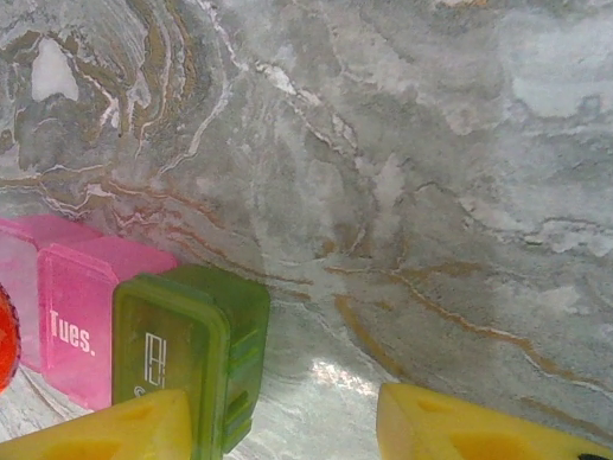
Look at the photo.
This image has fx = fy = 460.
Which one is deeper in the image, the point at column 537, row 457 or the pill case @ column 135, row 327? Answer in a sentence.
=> In this photo, of the pill case @ column 135, row 327 and the point at column 537, row 457, the more distant one is the pill case @ column 135, row 327.
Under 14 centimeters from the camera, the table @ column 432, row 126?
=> Yes.
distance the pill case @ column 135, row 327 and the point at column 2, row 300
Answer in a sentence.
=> The real-world distance between the pill case @ column 135, row 327 and the point at column 2, row 300 is approximately 3.7 centimeters.
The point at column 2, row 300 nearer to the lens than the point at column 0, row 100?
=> Yes.
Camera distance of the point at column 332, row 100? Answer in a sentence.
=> In camera coordinates, the point at column 332, row 100 has a depth of 9.4 centimeters.
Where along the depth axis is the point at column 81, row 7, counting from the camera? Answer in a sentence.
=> Seen from the camera, the point at column 81, row 7 lies at a depth of 12.1 centimeters.
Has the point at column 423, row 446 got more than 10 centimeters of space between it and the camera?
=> No.
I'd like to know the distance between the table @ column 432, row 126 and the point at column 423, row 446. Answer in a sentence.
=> The actual distance between the table @ column 432, row 126 and the point at column 423, row 446 is close to 5.4 centimeters.
